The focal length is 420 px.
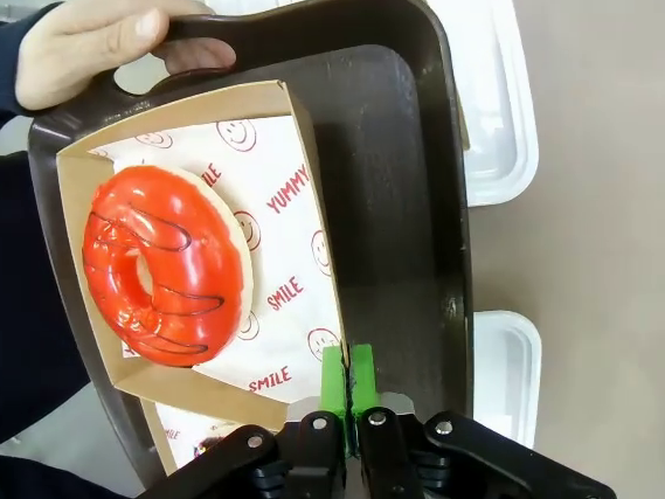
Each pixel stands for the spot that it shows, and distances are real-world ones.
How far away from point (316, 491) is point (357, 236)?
0.420 ft

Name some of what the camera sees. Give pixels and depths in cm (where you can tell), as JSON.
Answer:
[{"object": "red donut", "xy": [165, 263], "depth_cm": 15.2}, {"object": "tray", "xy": [403, 180], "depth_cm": 18.2}, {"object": "cardboard carton", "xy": [305, 191]}]

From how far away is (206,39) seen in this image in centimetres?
17.9

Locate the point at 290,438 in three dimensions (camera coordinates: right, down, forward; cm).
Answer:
(-1.1, 4.9, 10.1)

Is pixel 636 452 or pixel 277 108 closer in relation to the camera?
pixel 277 108

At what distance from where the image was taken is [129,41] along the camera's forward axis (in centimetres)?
15.9

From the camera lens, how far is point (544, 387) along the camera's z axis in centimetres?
41.1

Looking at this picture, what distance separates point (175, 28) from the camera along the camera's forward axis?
17.1 centimetres

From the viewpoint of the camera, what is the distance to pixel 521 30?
31.7 cm

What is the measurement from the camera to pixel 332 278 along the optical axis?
15.5 cm

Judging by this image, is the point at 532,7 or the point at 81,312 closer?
the point at 81,312

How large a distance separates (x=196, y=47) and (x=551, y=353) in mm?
422

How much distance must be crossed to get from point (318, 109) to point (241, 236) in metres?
0.070

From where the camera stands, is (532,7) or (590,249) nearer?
(532,7)

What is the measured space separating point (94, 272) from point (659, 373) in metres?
0.534

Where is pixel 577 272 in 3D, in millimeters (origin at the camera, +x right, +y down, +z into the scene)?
(240, 24, 366)

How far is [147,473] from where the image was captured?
28.4 centimetres

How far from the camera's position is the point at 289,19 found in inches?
6.32
